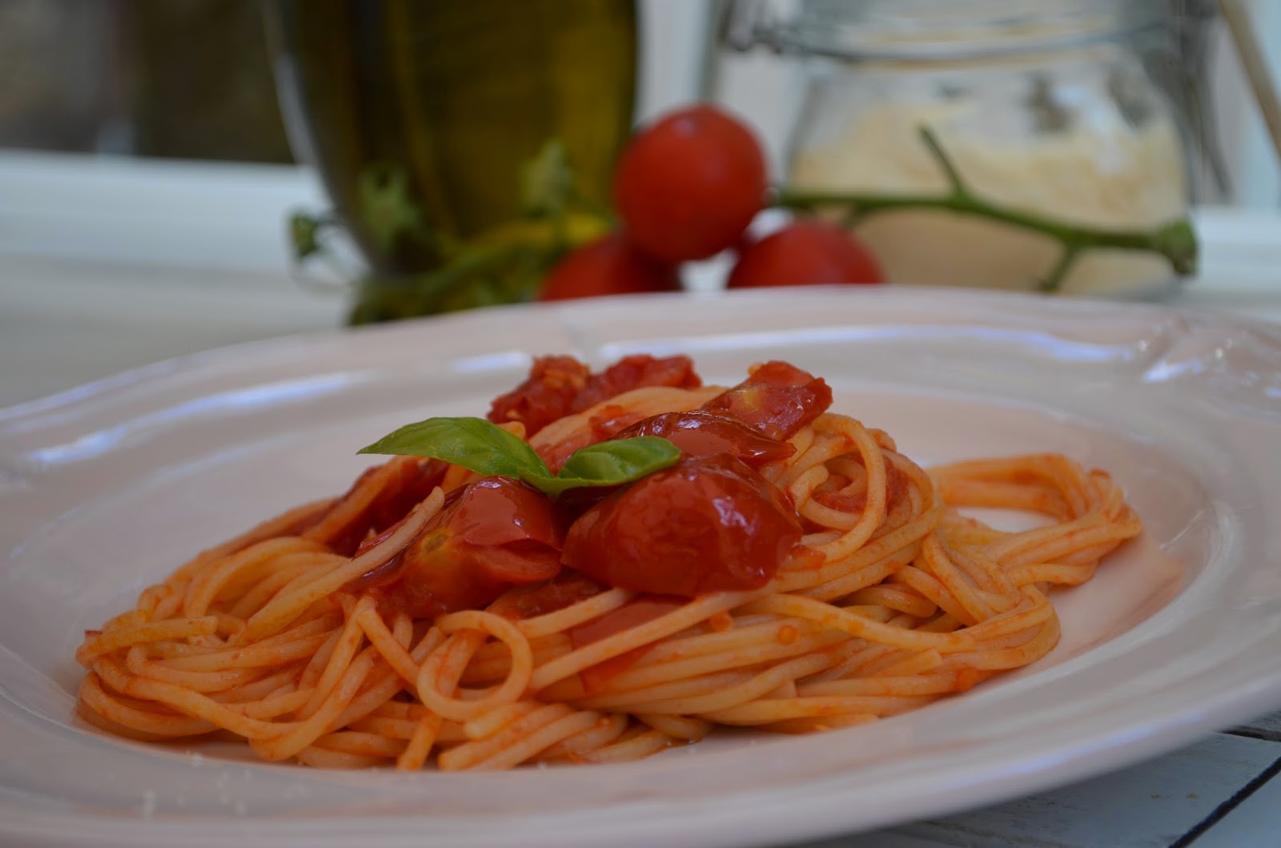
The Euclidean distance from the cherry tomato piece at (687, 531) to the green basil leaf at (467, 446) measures 4 cm.
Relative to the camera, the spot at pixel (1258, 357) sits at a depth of 38 cm.
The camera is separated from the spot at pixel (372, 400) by 44 cm.
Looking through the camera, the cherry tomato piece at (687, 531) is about 31 cm away.
